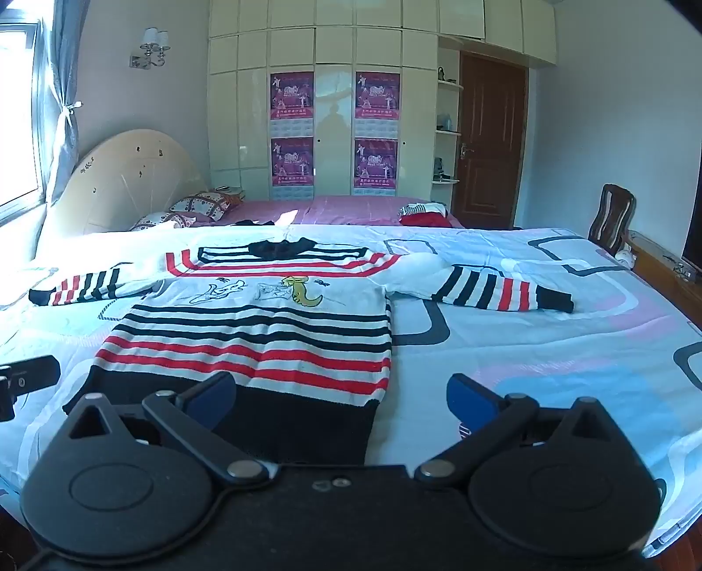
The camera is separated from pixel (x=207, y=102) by 248.1 centimeters.
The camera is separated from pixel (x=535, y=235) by 87.6 centimeters.
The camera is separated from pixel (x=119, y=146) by 138.8 centimeters.
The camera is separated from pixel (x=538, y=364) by 39.1 centimeters.
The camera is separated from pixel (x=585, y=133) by 206.5 centimeters.
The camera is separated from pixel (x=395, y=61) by 232.5 centimeters.
